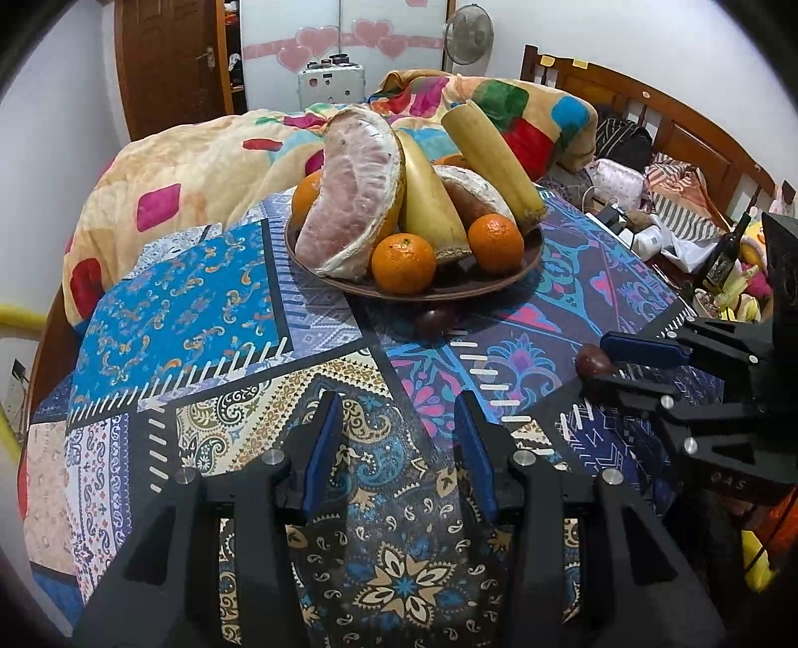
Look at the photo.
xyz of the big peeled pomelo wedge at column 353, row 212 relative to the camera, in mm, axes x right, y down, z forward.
(-25, -58, 156)

